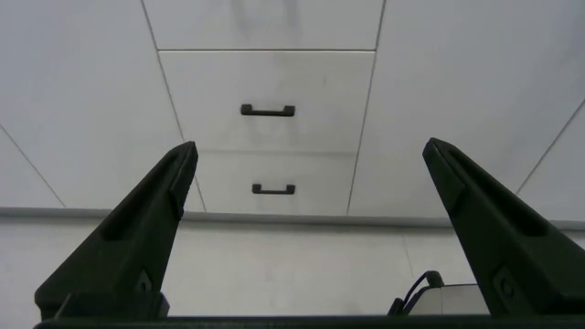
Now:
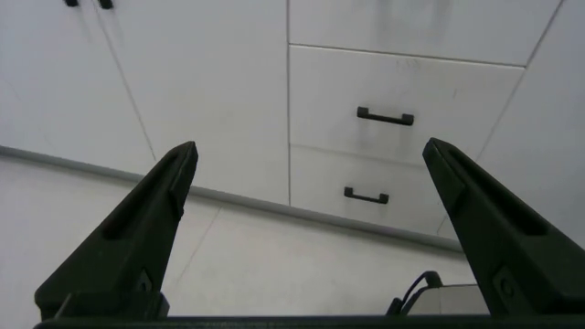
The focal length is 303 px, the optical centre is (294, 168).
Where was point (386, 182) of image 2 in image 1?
[288, 173]
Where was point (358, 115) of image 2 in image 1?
[243, 113]
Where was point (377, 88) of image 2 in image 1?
[253, 84]
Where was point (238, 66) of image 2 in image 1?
[112, 78]
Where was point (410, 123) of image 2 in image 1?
[292, 114]
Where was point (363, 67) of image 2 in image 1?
[234, 65]
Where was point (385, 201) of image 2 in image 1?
[292, 191]
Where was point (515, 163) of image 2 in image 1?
[393, 138]
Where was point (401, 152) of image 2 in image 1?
[293, 142]
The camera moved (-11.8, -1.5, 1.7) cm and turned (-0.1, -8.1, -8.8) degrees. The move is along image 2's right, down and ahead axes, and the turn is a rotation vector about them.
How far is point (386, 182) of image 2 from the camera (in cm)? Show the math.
Match in image 1: (288, 173)
Lens distortion: small
Corrected for the turn = (288, 173) rotated by (0.1, 8.1, 8.8) degrees = (330, 175)
Shift in x = 330 − 386 = -56 px
Pixels from centre = 330 − 294 = 36 px
Depth = (focal length × move right − pixels from centre × move ahead) / shift = (303 × (-11.8) − 36 × 1.7) / (-56) = (-3575.4 − 61.2) / (-56) = -3636.6 / (-56) = 64.9 cm
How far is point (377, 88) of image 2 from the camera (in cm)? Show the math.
Match in image 1: (253, 84)
Lens distortion: small
Corrected for the turn = (253, 84) rotated by (0.1, 8.1, 8.8) degrees = (309, 82)
Shift in x = 309 − 377 = -68 px
Pixels from centre = 309 − 294 = 15 px
Depth = (focal length × move right − pixels from centre × move ahead) / shift = (303 × (-11.8) − 15 × 1.7) / (-68) = (-3575.4 − 25.5) / (-68) = -3600.9 / (-68) = 53.0 cm
